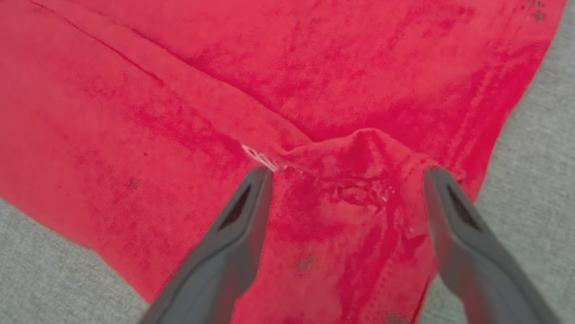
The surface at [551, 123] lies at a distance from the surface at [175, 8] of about 164 mm.
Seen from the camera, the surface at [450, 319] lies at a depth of 128 mm.
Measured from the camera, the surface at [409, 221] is 132 mm away.
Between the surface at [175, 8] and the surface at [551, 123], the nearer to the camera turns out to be the surface at [551, 123].
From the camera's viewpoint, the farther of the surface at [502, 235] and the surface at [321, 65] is the surface at [321, 65].
